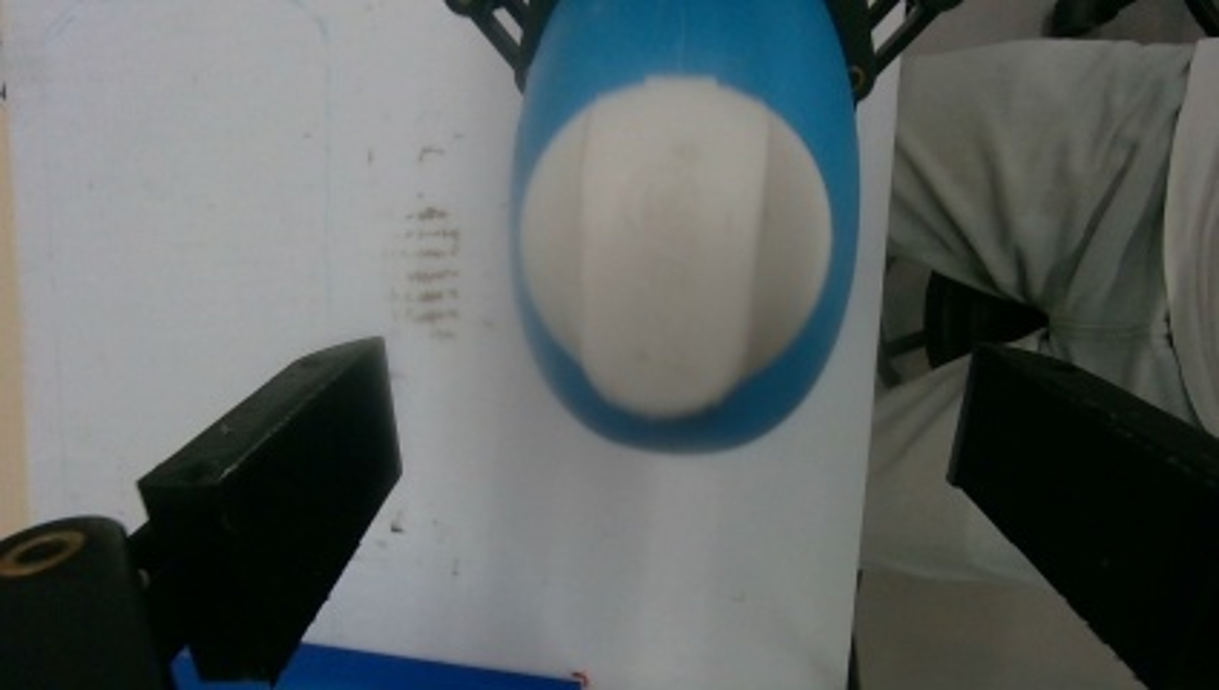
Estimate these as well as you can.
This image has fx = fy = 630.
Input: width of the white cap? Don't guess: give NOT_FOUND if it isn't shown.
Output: approx. 0.034 m
